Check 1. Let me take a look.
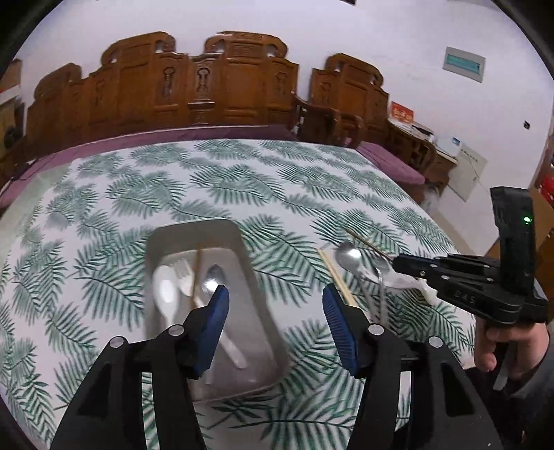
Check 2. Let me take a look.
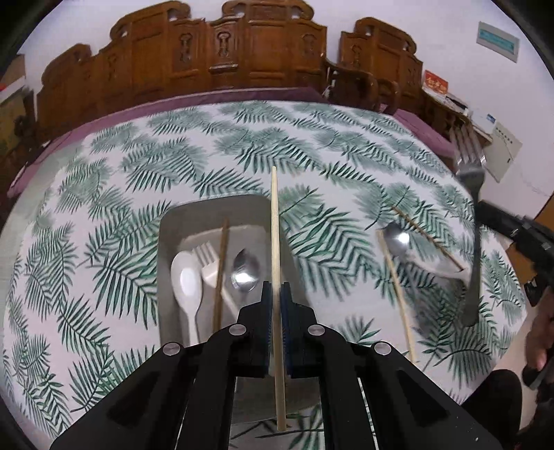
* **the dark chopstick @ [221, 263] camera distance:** 0.22 m
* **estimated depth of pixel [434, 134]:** 0.90 m
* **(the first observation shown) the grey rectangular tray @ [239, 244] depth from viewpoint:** 0.28 m
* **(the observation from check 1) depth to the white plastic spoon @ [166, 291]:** 0.22 m
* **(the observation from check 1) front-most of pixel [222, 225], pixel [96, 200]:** pixel [222, 225]
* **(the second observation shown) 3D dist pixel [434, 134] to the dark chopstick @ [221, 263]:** 1.37 m
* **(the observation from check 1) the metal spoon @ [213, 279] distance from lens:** 0.25 m
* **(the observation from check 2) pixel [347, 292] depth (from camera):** 0.23 m
